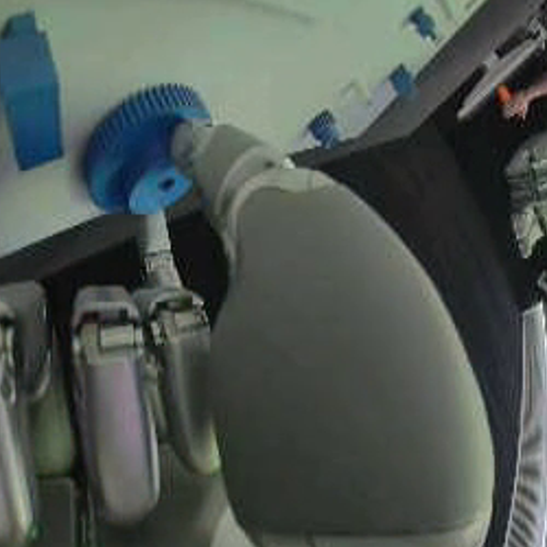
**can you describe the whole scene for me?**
a grey robotic hand with jointed fingers is holding a blue toothed gear by a light-coloured table. a few other blue parts sit on the table, including a blocky one on the left and some small ones near the far edge. the area beyond the table is mostly dark, with part of a person's hand or arm visible at the right.

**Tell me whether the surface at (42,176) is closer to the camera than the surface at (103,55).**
Nope.

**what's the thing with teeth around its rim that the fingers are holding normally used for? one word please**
transmission

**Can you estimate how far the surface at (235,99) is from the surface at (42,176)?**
9.5 centimeters.

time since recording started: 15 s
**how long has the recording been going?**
it's been going for 15 seconds.

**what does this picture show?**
a grey robot hand is gripping a blue gear at the edge of a pale tabletop.

